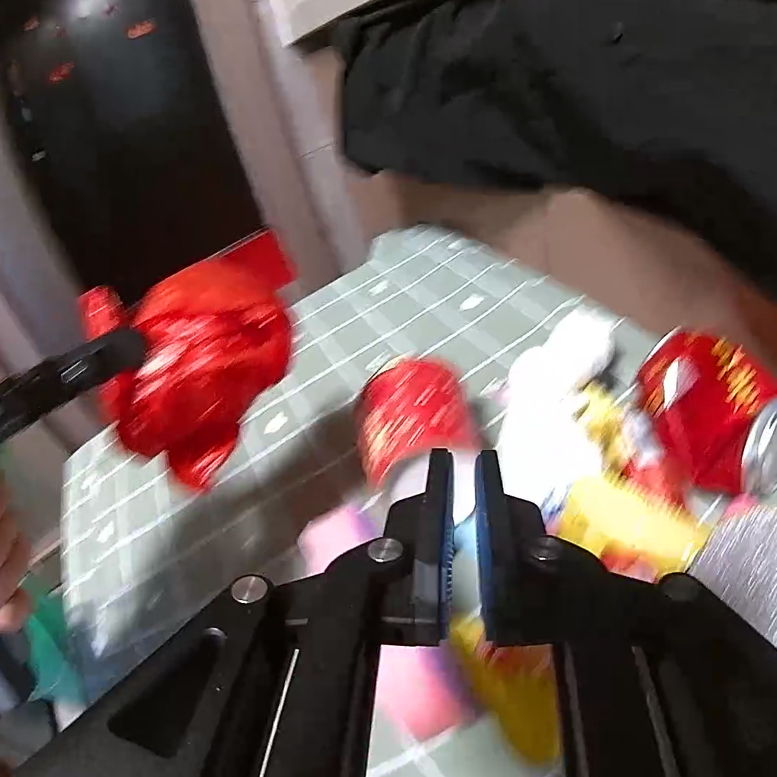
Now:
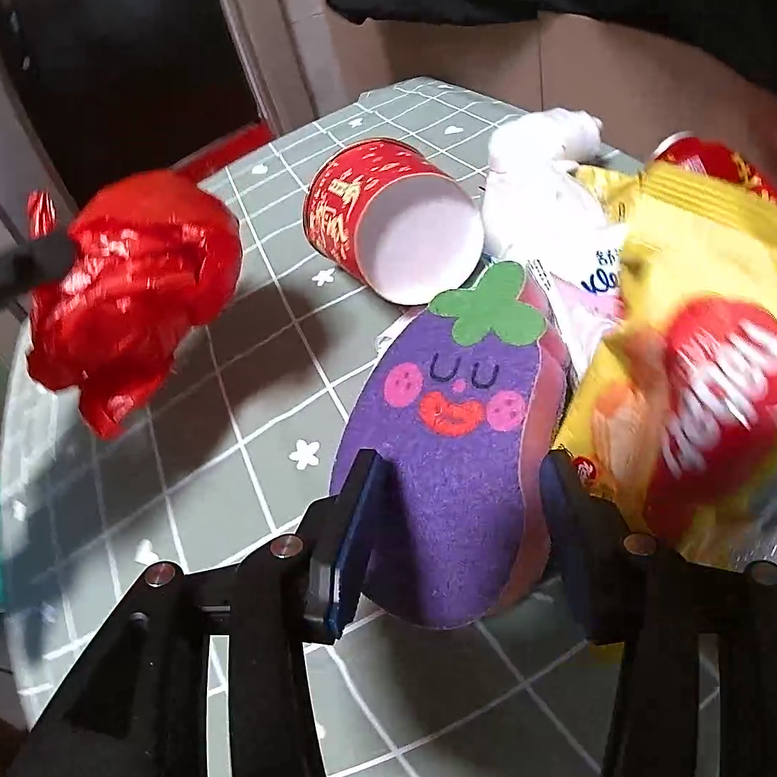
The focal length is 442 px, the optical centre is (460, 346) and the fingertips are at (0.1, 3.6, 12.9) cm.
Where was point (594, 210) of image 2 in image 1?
[597, 455]
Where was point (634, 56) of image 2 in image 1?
[632, 235]
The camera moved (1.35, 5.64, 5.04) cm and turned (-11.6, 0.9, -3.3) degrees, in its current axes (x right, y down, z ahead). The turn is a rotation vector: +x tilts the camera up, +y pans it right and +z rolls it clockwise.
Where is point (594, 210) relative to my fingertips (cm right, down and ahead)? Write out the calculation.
In image 1: (597, 455)
Lens distortion: too large to triangulate
Estimated depth ≈ 16.8 cm
Right of the camera ≈ 5.5 cm
Down from the camera ≈ -5.5 cm
From the fingertips = (right, down, depth) - fingertips = (5.5, -5.5, 16.8) - (0.1, 3.6, 12.9) = (5.4, -9.1, 3.9) cm
Would closing now pinch that exact spot? no
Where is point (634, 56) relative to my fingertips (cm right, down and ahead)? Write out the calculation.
In image 1: (632, 235)
Lens distortion: too large to triangulate
Estimated depth ≈ 21.9 cm
Right of the camera ≈ 11.0 cm
Down from the camera ≈ -18.4 cm
From the fingertips = (right, down, depth) - fingertips = (11.0, -18.4, 21.9) - (0.1, 3.6, 12.9) = (10.9, -22.0, 9.0) cm
Would closing now pinch that exact spot? no
